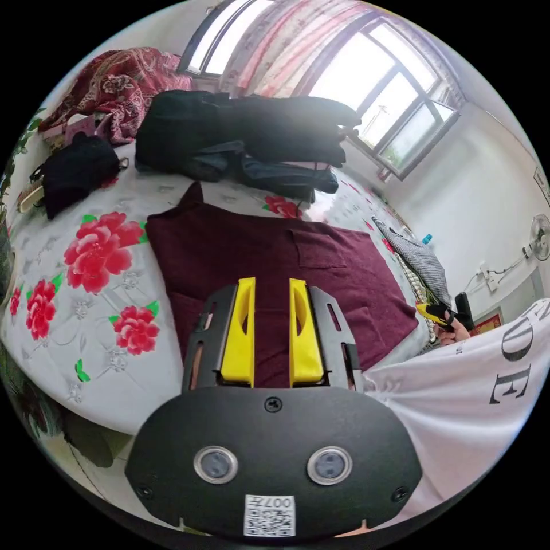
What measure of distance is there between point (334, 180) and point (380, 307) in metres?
0.48

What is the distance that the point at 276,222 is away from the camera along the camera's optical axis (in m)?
0.42

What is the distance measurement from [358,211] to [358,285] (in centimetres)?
68.5

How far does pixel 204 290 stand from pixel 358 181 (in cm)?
221.8

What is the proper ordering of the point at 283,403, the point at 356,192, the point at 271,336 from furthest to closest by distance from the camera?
1. the point at 356,192
2. the point at 271,336
3. the point at 283,403

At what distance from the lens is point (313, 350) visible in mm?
71

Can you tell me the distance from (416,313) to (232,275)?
82.8 centimetres

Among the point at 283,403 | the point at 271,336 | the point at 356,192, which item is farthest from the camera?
the point at 356,192

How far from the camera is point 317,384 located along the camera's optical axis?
0.201 ft

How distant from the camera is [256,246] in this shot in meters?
0.35

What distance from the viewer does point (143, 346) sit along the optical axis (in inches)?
6.81

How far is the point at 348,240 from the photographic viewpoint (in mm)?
554

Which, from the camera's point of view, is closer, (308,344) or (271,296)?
(308,344)

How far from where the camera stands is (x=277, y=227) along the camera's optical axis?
0.41 metres

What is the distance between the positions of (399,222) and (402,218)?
7.00 inches

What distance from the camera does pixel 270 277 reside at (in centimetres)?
32.5

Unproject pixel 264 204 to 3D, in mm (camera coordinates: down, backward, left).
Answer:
(-234, -471, 36)

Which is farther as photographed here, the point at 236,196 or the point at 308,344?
the point at 236,196

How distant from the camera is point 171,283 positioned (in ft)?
0.75

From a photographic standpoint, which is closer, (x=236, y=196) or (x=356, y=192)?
(x=236, y=196)

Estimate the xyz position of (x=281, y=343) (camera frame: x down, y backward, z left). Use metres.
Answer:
(0.107, -0.260, -0.008)

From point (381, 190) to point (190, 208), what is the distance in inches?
102.08

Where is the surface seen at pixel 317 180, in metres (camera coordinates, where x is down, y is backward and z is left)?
(-0.356, -0.502, -0.147)
